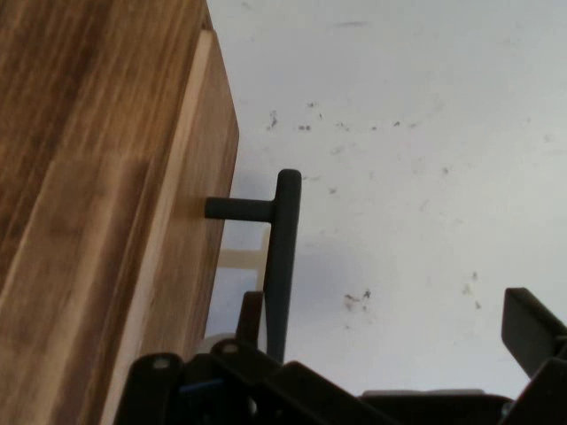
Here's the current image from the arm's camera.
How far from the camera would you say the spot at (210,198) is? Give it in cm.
approximately 31.5cm
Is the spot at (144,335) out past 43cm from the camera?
no
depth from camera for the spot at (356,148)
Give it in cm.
approximately 40.8cm
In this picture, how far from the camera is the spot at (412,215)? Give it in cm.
approximately 37.4cm
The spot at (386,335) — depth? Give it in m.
approximately 0.332m
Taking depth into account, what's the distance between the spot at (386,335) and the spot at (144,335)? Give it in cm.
approximately 16.5cm
